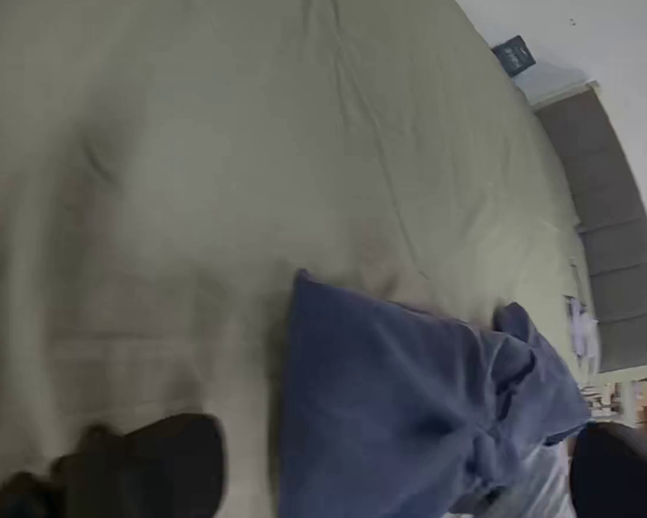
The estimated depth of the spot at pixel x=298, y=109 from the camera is 8 in.
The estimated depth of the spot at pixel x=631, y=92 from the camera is 38 in.
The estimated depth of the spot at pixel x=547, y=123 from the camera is 42 in.
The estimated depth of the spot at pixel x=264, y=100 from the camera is 7 in.
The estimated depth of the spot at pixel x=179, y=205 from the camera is 5 in.
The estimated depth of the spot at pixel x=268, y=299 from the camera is 6 in.
